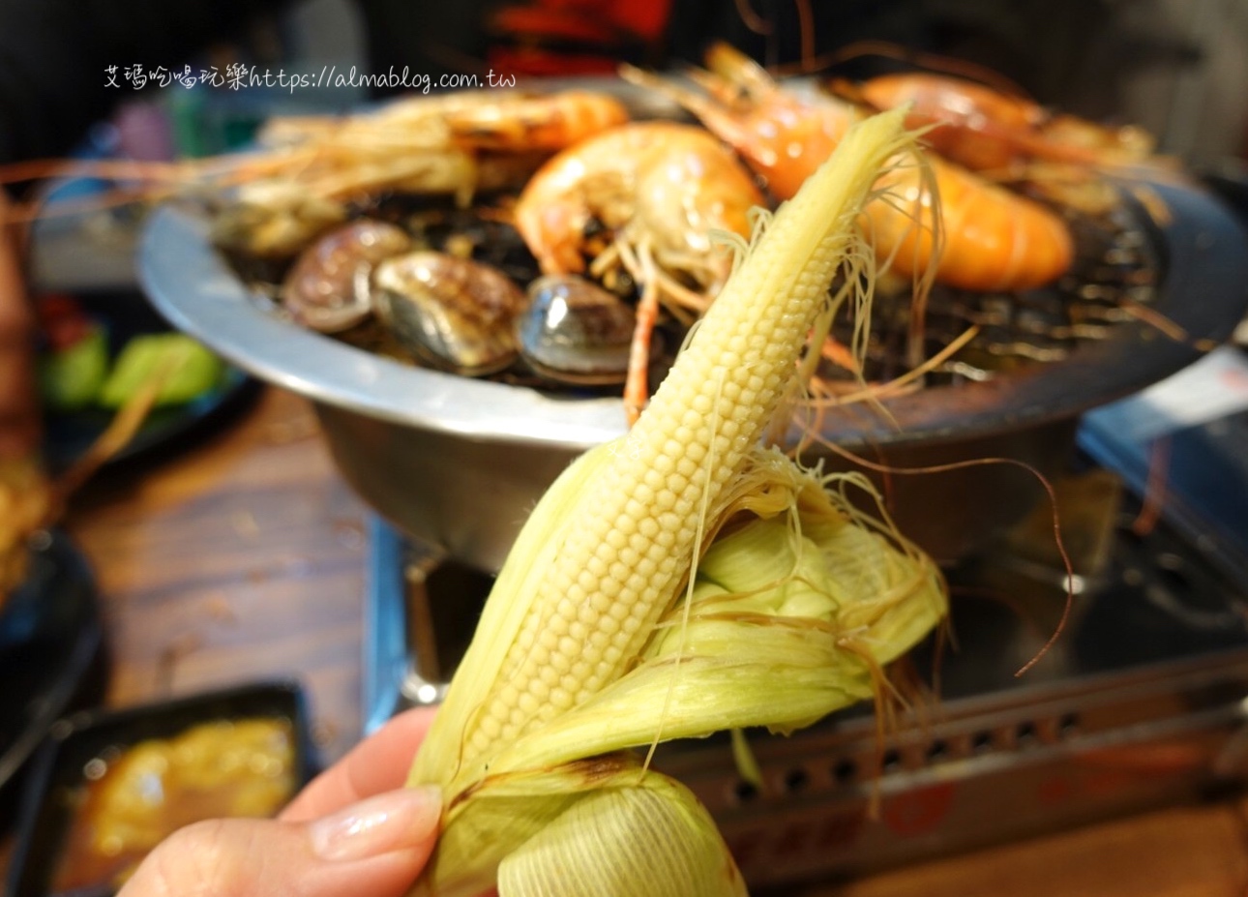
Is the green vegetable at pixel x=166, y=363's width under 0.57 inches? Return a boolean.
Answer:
false
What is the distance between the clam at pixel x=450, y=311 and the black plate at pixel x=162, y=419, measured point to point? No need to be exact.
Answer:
10 inches
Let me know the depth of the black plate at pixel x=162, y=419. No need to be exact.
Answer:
17 inches
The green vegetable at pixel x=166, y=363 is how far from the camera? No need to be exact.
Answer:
18 inches
